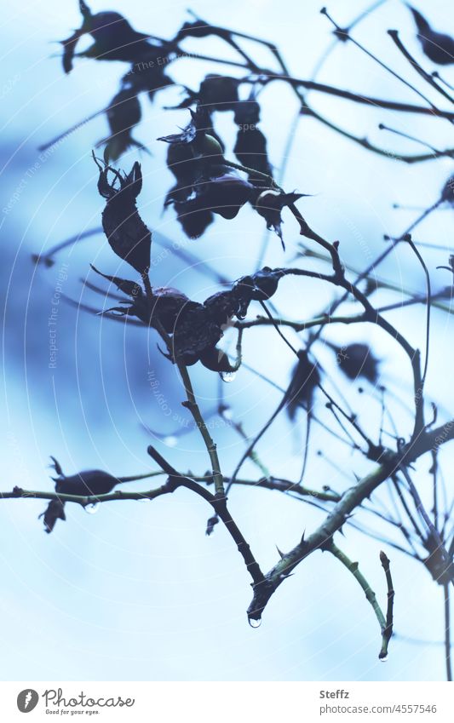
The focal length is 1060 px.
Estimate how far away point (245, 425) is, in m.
0.253
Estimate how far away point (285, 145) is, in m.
0.256
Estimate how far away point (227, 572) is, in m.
0.247
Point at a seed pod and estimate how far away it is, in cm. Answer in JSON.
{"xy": [125, 216], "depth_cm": 22.4}
